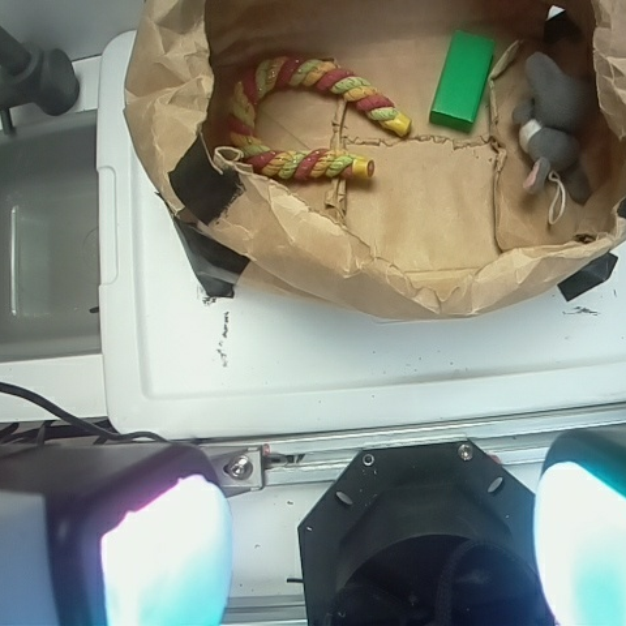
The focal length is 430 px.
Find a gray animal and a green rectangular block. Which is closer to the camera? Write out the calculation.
Gray animal: at (554, 111), depth ≈ 25.1 cm
Green rectangular block: at (461, 81), depth ≈ 27.7 cm
Compare the depths: 25.1 < 27.7
Closer to the camera: gray animal
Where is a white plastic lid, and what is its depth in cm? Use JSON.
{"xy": [402, 359], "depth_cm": 28.5}
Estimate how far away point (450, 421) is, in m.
0.283
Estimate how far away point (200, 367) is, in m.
0.286
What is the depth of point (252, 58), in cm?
28.9
